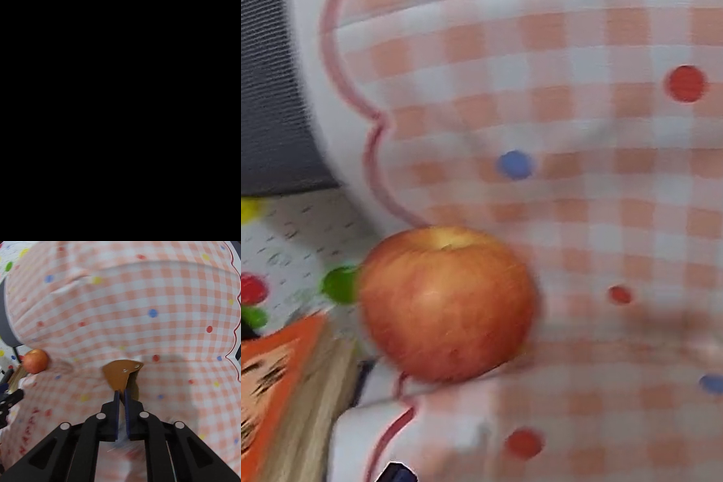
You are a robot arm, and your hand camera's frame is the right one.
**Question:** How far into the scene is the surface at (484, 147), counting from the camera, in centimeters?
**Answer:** 21 centimeters.

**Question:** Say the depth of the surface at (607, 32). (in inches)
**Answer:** 7 inches.

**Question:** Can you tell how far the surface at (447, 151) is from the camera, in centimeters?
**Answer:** 22 centimeters.

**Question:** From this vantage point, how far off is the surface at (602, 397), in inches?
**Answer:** 8 inches.

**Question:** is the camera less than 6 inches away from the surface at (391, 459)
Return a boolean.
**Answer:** False

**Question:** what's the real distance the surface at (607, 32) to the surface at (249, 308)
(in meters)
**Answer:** 0.42 meters.

